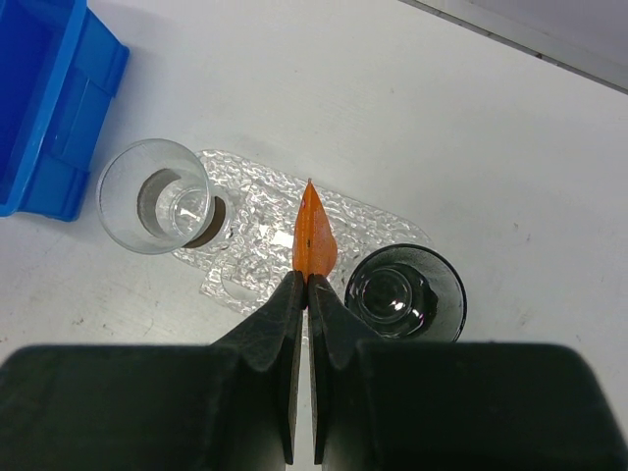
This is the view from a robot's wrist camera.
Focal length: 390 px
### Please tell me the depth of the spot at pixel column 342, row 17 as seen from the camera. Report lengths in millimetres. A rough figure will do. Number only.
395

### Please tell me the depth of the spot at pixel column 134, row 101 as seen from the camera. Report lengths in millimetres. A rough figure will do. Number only.
396

### Please tell me the depth of the spot at pixel column 287, row 212 as seen from the camera. Report lengths in millimetres. A rough figure will do. Number only.
380

### Please tell me the depth of the spot at pixel column 597, row 404 as seen from the camera. Report lengths in millimetres. A rough figure will do. Number only.
30

### Please tell me the depth of the spot at pixel column 230, row 34 as seen from the camera. Report lengths in millimetres. A rough figure will do. Number only.
398

### Please tell me the depth of the spot at pixel column 131, row 199 as seen from the camera. Report lengths in millimetres. A rough figure will do. Number only.
306

### Report the depth value at the spot at pixel column 70, row 183. Report lengths in millimetres. A rough figure will do. Number only.
365

### Estimate the real-world distance between the spot at pixel column 131, row 199 and the spot at pixel column 230, row 34. Report lengths in millimetres. A rough figure will do. Number only.
210

